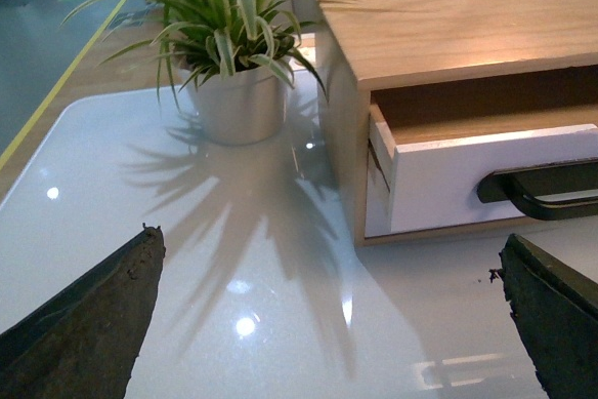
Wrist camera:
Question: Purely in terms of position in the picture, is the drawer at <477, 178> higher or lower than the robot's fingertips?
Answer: higher

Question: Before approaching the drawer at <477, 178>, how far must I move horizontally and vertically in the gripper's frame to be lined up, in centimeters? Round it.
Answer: 12 right, then 9 down

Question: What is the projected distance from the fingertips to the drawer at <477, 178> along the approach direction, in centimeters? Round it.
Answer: 17

